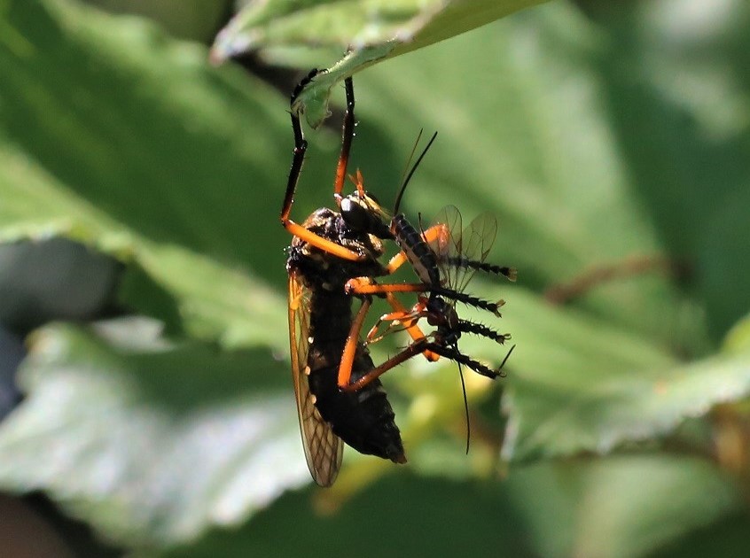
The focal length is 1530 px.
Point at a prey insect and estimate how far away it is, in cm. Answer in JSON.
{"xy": [443, 277], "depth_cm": 9.5}
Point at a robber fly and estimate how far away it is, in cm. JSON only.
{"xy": [333, 318], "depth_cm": 10.7}
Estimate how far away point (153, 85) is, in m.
0.12
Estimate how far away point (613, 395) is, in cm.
10.9
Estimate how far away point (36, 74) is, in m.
0.12
